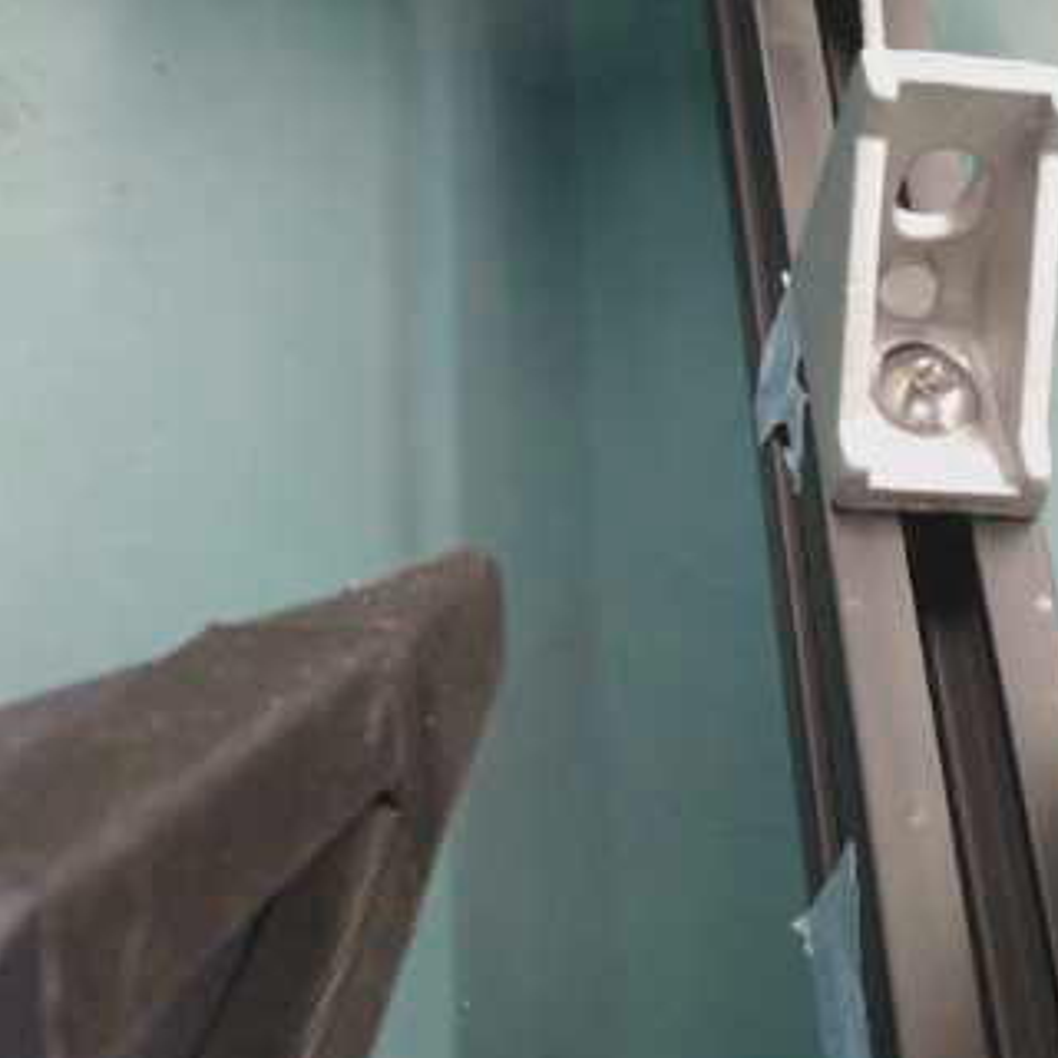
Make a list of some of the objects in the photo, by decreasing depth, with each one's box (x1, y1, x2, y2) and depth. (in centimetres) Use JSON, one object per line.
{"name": "blue tape piece", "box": [754, 284, 807, 486], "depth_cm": 19.7}
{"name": "silver screw", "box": [876, 344, 979, 436], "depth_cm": 18.5}

